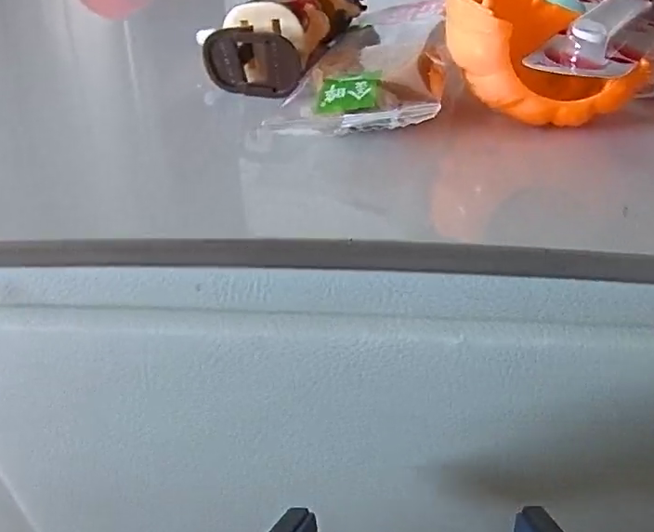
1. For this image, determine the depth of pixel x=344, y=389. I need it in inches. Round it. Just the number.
6
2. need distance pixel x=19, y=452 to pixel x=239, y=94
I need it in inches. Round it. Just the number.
5
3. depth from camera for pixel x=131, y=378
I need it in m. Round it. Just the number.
0.17
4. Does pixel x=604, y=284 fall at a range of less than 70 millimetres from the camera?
Nope
